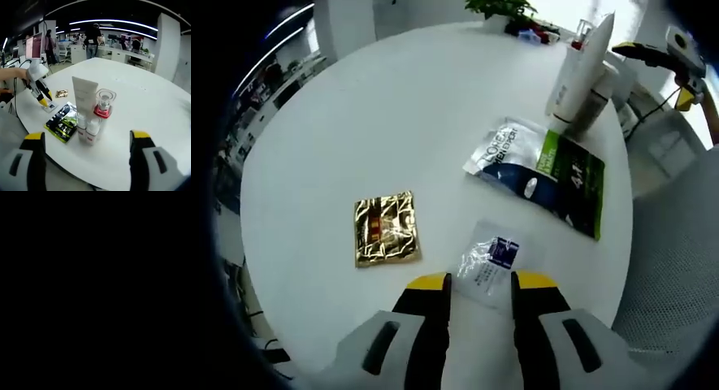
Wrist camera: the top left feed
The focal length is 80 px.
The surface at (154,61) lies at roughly 2033mm from the camera.
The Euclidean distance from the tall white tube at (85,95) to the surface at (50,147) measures 200mm.
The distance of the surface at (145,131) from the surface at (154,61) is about 2739mm.
